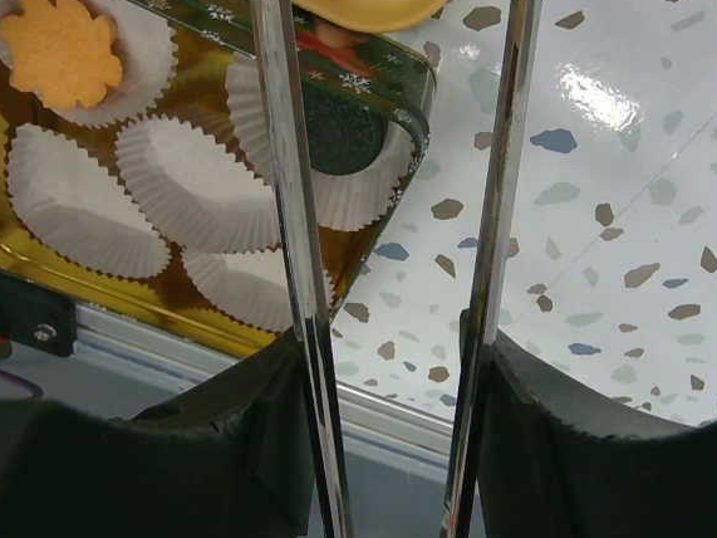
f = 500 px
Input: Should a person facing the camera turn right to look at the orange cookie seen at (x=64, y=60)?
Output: yes
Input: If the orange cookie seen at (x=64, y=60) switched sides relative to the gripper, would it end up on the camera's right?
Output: yes
